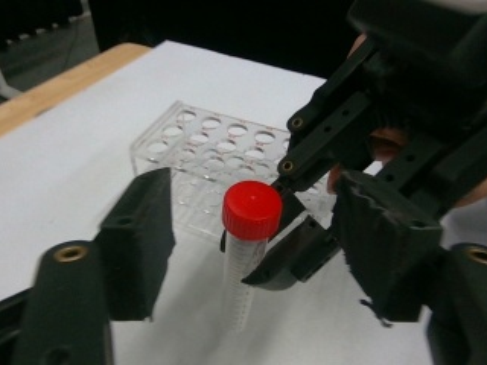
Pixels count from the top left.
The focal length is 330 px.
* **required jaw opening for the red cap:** 2.0 centimetres
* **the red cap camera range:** 11.3 centimetres
